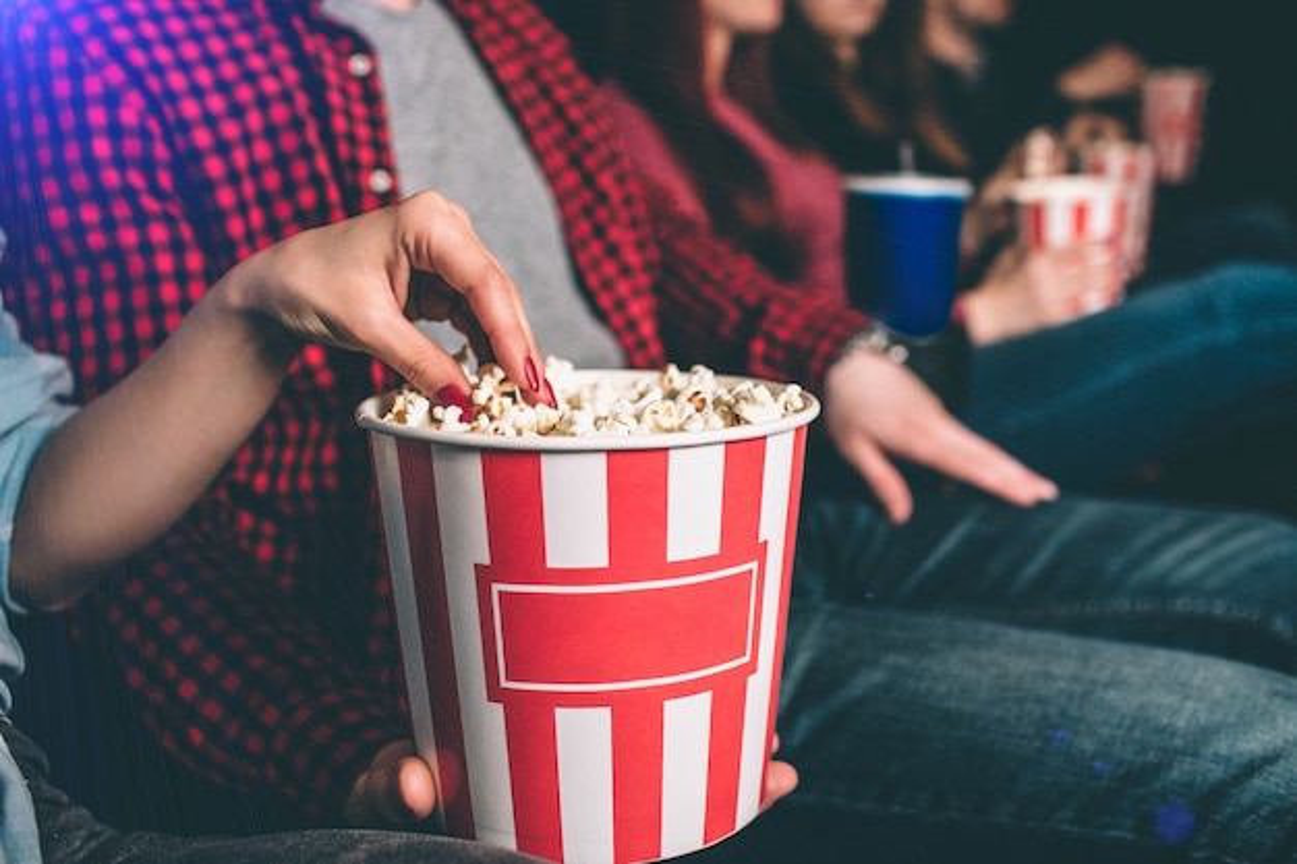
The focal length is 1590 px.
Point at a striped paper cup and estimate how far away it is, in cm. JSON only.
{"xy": [1136, 191], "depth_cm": 163.4}
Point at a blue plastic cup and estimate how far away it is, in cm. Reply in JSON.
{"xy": [904, 247], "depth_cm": 131.7}
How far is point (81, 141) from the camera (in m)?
0.926
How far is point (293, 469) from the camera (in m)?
0.955
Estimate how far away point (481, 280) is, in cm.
76.9
